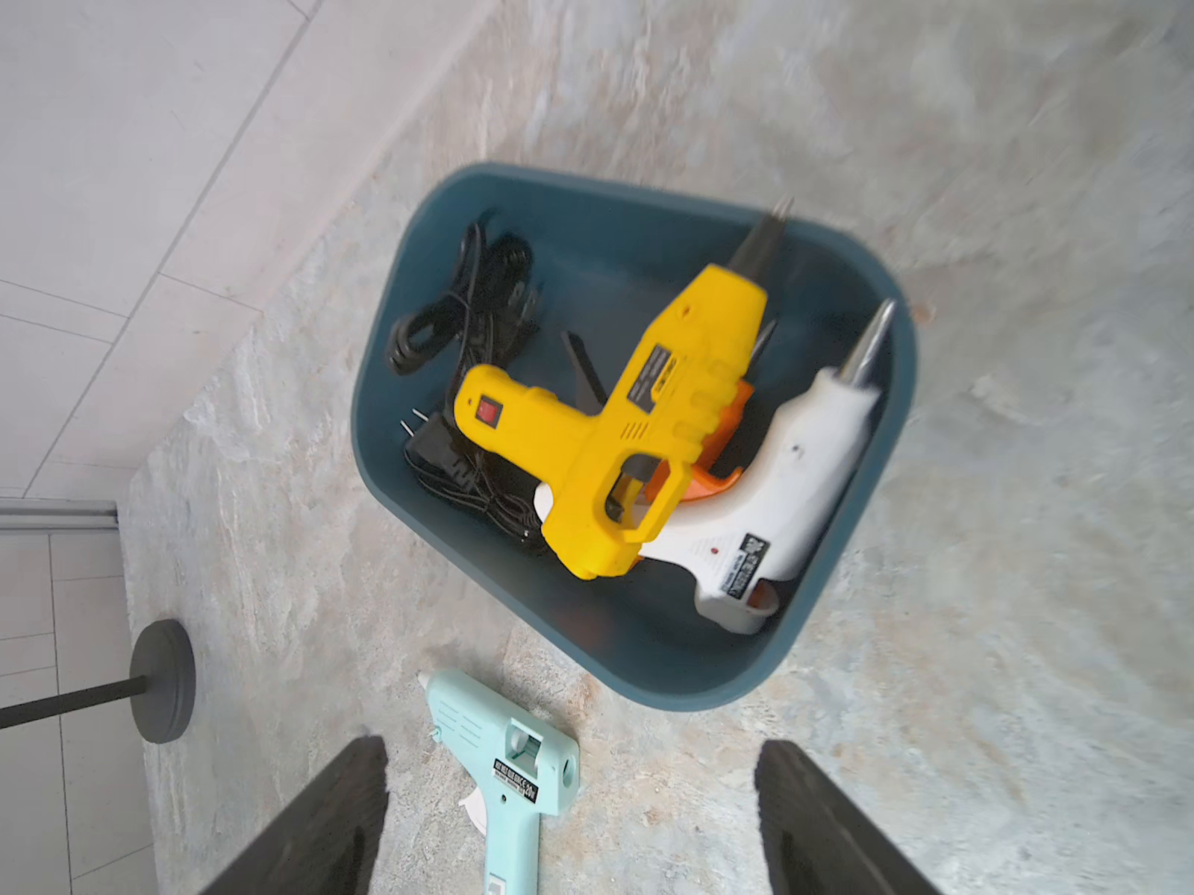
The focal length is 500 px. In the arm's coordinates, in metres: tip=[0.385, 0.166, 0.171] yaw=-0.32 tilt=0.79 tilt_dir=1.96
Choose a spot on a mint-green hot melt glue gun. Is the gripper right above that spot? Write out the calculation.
Mint-green hot melt glue gun: at (519, 756)
Going straight down, the gripper lands at: (738, 646)
Error right in the image ~ -0.126 m
Error up in the image ~ -0.073 m
Image right, in the arm's axes = (cos(yaw), sin(yaw)) = (cos(-0.32), sin(-0.32)) = (0.949, -0.315)
Image up, in the arm's axes = (-sin(yaw), cos(yaw)) = (0.315, 0.949)
Move = error right * image right + error up * image up = -0.126 * (0.949, -0.315) + (-0.073) * (0.315, 0.949) = (-0.143, -0.030) m
New position = tip + move = (0.385, 0.166) + (-0.143, -0.030) = (0.242, 0.136) m
Distance to move = sqrt((-0.143)**2 + (-0.030)**2) = 0.146 m
Lined up (within 0.02 m)? 0.146 >= 0.02, so no
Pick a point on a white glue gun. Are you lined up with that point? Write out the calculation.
White glue gun: at (742, 535)
Going straight down, the gripper lands at: (738, 646)
Error right in the image ~ 0.004 m
Error up in the image ~ 0.039 m
Image right, in the arm's axes = (cos(yaw), sin(yaw)) = (cos(-0.32), sin(-0.32)) = (0.949, -0.315)
Image up, in the arm's axes = (-sin(yaw), cos(yaw)) = (0.315, 0.949)
Move = error right * image right + error up * image up = 0.004 * (0.949, -0.315) + 0.039 * (0.315, 0.949) = (0.016, 0.036) m
New position = tip + move = (0.385, 0.166) + (0.016, 0.036) = (0.401, 0.202) m
Distance to move = sqrt(0.016**2 + 0.036**2) = 0.039 m
Lined up (within 0.02 m)? 0.039 >= 0.02, so no
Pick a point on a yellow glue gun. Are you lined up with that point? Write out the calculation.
Yellow glue gun: at (673, 393)
Going straight down, the gripper lands at: (738, 646)
Error right in the image ~ -0.006 m
Error up in the image ~ 0.083 m
Image right, in the arm's axes = (cos(yaw), sin(yaw)) = (cos(-0.32), sin(-0.32)) = (0.949, -0.315)
Image up, in the arm's axes = (-sin(yaw), cos(yaw)) = (0.315, 0.949)
Move = error right * image right + error up * image up = -0.006 * (0.949, -0.315) + 0.083 * (0.315, 0.949) = (0.020, 0.081) m
New position = tip + move = (0.385, 0.166) + (0.020, 0.081) = (0.405, 0.247) m
Distance to move = sqrt(0.020**2 + 0.081**2) = 0.083 m
Lined up (within 0.02 m)? 0.083 >= 0.02, so no
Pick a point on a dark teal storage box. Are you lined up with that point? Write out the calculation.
Dark teal storage box: at (623, 244)
Going straight down, the gripper lands at: (738, 646)
Error right in the image ~ -0.051 m
Error up in the image ~ 0.169 m
Image right, in the arm's axes = (cos(yaw), sin(yaw)) = (cos(-0.32), sin(-0.32)) = (0.949, -0.315)
Image up, in the arm's axes = (-sin(yaw), cos(yaw)) = (0.315, 0.949)
Move = error right * image right + error up * image up = -0.051 * (0.949, -0.315) + 0.169 * (0.315, 0.949) = (0.005, 0.176) m
New position = tip + move = (0.385, 0.166) + (0.005, 0.176) = (0.390, 0.342) m
Distance to move = sqrt(0.005**2 + 0.176**2) = 0.176 m
Lined up (within 0.02 m)? 0.176 >= 0.02, so no
